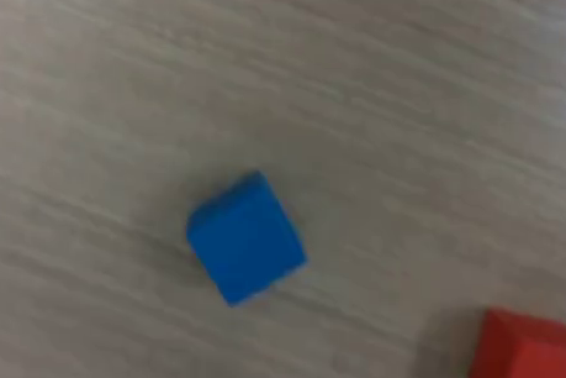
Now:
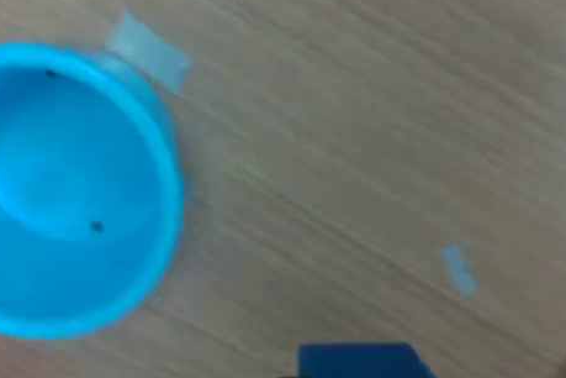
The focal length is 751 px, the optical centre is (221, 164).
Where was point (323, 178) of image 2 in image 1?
[32, 138]
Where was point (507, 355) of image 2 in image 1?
[341, 341]
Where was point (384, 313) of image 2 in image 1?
[161, 313]
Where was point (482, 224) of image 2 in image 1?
[261, 163]
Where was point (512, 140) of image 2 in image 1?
[269, 38]
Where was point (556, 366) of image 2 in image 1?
[412, 344]
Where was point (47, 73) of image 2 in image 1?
out of view
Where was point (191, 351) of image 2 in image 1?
out of view
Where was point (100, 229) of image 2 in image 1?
out of view
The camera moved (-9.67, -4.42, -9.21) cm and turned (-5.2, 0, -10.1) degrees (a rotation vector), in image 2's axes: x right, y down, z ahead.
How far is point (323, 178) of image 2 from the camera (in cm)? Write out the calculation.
Same point in image 1: (32, 138)
Lens distortion: small
Corrected for the turn = (32, 138) rotated by (5.2, 0, 10.1) degrees = (44, 37)
Parallax in x = 44 - 323 = -279 px
Pixels from centre = 44 - 221 = -177 px
Depth = (focal length · move right - pixels from centre · move ahead) / parallax = (751 · (-9.67) - (-177) · (-9.21)) / (-279) = (-7262.17 - 1630.17) / (-279) = -8892.34 / (-279) = 31.9 cm
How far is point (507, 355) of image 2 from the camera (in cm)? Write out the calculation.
Same point in image 1: (341, 341)
Lens distortion: small
Corrected for the turn = (341, 341) rotated by (5.2, 0, 10.1) degrees = (312, 289)
Parallax in x = 312 - 507 = -195 px
Pixels from centre = 312 - 221 = 91 px
Depth = (focal length · move right - pixels from centre · move ahead) / parallax = (751 · (-9.67) - 91 · (-9.21)) / (-195) = (-7262.17 - (-838.11)) / (-195) = -6424.06 / (-195) = 32.9 cm
